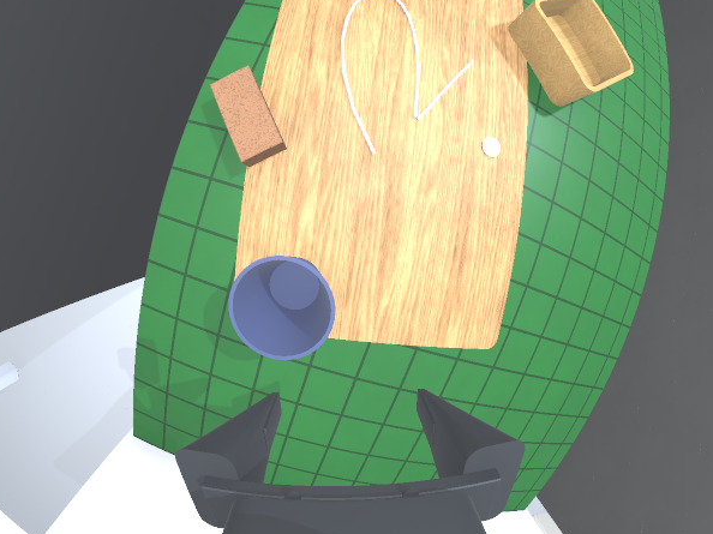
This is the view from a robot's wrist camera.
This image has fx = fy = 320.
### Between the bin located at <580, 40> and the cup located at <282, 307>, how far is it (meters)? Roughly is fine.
0.48 meters

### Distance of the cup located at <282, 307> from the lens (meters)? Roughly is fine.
0.29 meters

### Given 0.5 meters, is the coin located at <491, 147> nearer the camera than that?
Yes

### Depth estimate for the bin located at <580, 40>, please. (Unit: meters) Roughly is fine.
0.27 meters

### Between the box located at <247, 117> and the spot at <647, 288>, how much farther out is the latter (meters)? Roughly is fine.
0.13 meters

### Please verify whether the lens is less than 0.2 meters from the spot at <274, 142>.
No

